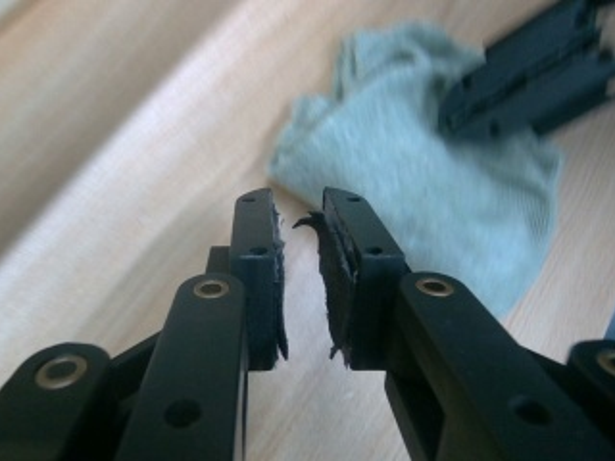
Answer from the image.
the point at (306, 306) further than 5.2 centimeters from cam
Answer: yep
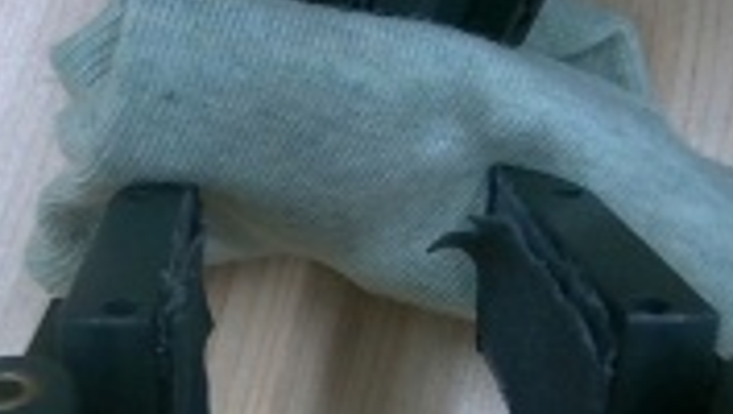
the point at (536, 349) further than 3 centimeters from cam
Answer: yep
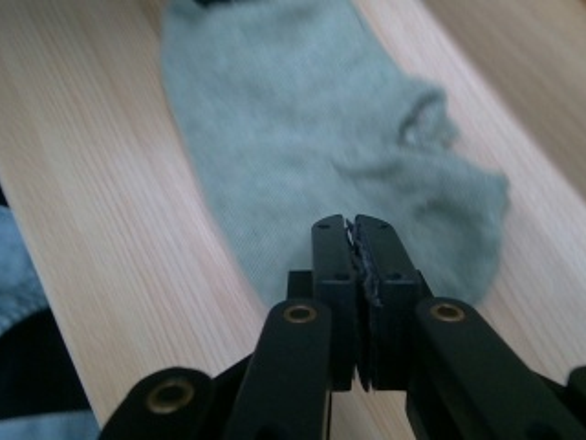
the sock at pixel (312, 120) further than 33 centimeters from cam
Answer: nope
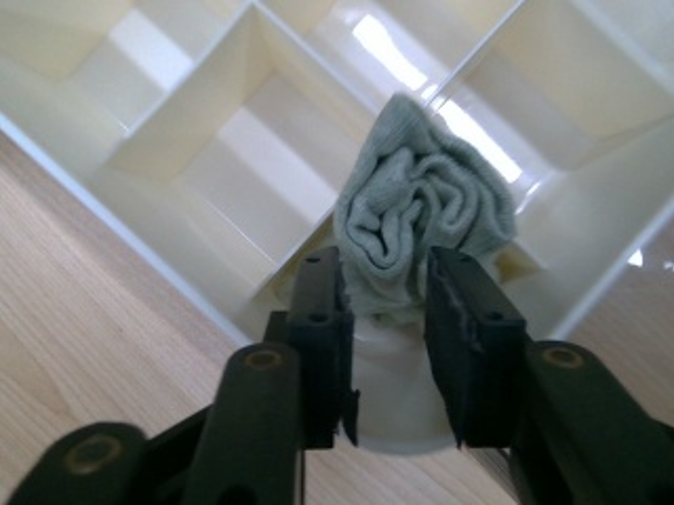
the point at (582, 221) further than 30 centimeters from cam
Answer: nope
